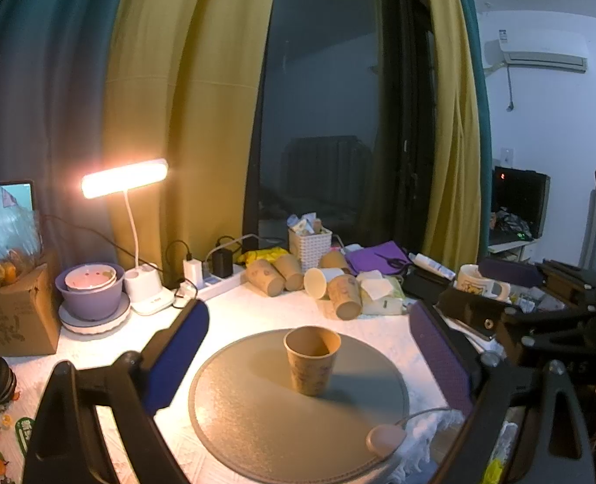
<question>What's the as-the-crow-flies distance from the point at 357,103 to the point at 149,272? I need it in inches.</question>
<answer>approximately 40.5 inches</answer>
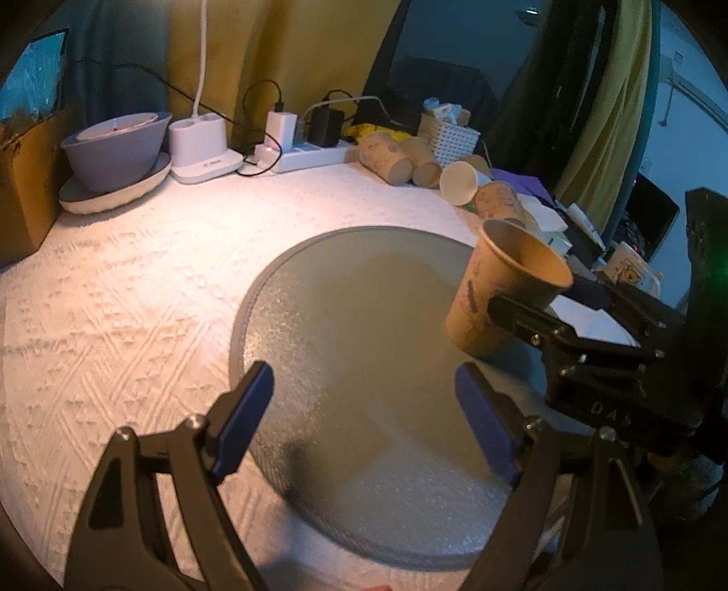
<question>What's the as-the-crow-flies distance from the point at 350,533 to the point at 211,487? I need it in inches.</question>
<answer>approximately 3.3 inches</answer>
